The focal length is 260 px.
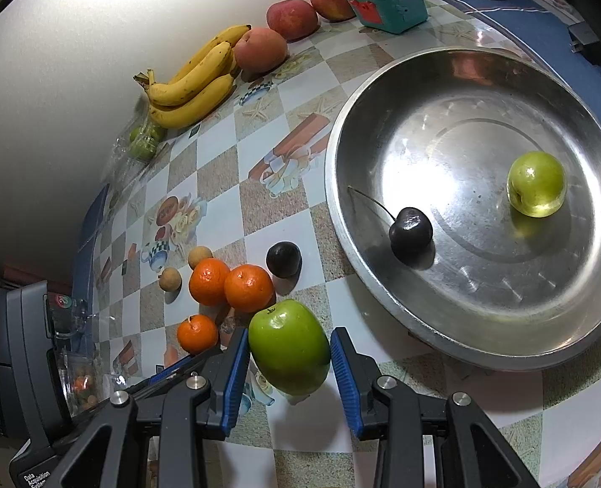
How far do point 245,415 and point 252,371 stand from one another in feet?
0.138

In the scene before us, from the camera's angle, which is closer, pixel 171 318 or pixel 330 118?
pixel 330 118

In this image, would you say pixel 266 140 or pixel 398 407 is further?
pixel 266 140

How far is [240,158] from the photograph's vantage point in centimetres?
26.6

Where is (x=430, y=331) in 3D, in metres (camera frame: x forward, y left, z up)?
(0.109, -0.064, -0.041)

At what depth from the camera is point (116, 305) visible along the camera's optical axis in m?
0.339

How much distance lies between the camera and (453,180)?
0.153 m

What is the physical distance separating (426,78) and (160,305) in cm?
36.1

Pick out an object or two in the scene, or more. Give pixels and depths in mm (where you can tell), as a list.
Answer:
- green apple [289, 350]: 101 mm
- steel tray [373, 104]: 174 mm
- small green fruit [536, 184]
- stemmed dark cherry [410, 230]: 142 mm

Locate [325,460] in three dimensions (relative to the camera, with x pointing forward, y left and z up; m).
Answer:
(0.135, -0.020, -0.151)

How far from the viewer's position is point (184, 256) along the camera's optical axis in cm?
27.0

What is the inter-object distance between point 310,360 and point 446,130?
0.187 m

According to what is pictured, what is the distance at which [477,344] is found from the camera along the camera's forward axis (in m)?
0.099

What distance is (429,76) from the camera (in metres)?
0.163

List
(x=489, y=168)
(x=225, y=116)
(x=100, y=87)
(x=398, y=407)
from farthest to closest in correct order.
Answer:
(x=100, y=87), (x=225, y=116), (x=489, y=168), (x=398, y=407)

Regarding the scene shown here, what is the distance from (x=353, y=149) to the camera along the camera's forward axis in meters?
0.173

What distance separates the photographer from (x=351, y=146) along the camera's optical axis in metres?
0.172

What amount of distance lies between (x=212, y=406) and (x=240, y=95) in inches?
14.28
